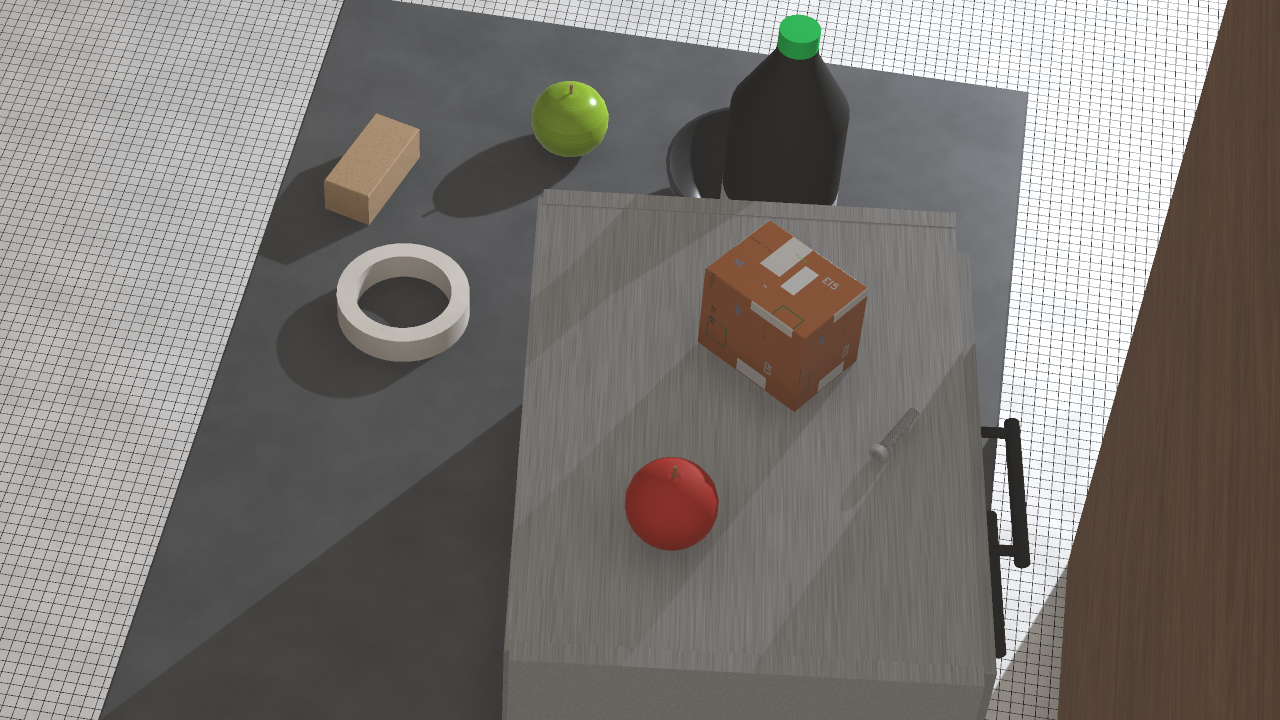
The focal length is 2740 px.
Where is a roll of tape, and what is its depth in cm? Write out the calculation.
Pixel: (410, 337)
Edges: (337, 302), (469, 302)
Size in the image = 469 - 337 = 132 px
Physical size: about 10.3 cm
Depth = focal length * physical size / size in the image = 2740 * 10.3 / 132 = 213.8 cm
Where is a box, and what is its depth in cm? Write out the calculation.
Pixel: (782, 315)
Edges: (712, 263), (851, 364)
Size in the image = sqrt((851 - 712)^2 + (364 - 263)^2) = 172 px
Physical size: about 12.1 cm
Depth = focal length * physical size / size in the image = 2740 * 12.1 / 172 = 192.8 cm
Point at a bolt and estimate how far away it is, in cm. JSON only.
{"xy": [893, 436], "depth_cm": 180.8}
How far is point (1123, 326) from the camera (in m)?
3.097
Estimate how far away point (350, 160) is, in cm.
222.9
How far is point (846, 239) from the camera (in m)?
1.936
